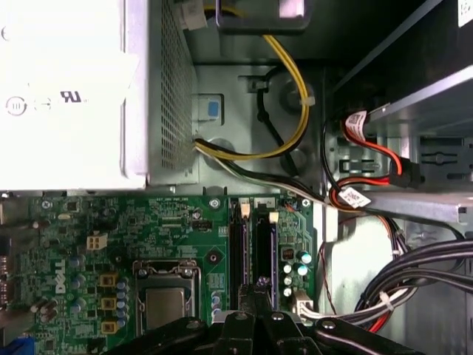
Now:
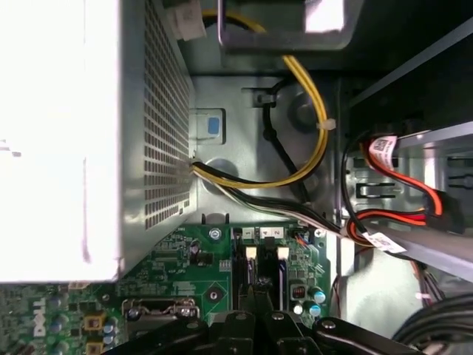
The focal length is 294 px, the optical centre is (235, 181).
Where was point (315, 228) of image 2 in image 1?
[303, 197]
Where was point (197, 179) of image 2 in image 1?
[199, 155]
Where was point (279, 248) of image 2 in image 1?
[271, 213]
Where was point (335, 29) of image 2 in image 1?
[299, 14]
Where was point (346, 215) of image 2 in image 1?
[330, 186]
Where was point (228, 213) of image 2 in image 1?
[226, 186]
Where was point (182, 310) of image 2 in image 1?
[186, 271]
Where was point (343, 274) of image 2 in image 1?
[328, 240]
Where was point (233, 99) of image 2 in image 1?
[230, 86]
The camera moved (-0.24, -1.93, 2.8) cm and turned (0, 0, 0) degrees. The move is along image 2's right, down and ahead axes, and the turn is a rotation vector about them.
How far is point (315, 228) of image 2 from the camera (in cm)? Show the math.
In image 1: (303, 197)
Lens distortion: small
Corrected for the turn = (303, 197) rotated by (0, 0, 0) degrees = (303, 197)
Disparity in y = 197 - 228 = -31 px
Pixels from centre = 197 - 181 = 16 px
Depth = (focal length * move down - pixels from centre * move ahead) / disparity = (294 * (-1.93) - 16 * 2.8) / (-31) = (-567.42 - 44.8) / (-31) = -612.22 / (-31) = 19.7 cm
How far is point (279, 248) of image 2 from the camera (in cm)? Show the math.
In image 1: (271, 213)
Lens distortion: small
Corrected for the turn = (271, 213) rotated by (0, 0, 0) degrees = (271, 213)
Disparity in y = 213 - 248 = -35 px
Pixels from centre = 213 - 181 = 32 px
Depth = (focal length * move down - pixels from centre * move ahead) / disparity = (294 * (-1.93) - 32 * 2.8) / (-35) = (-567.42 - 89.6) / (-35) = -657.02 / (-35) = 18.8 cm
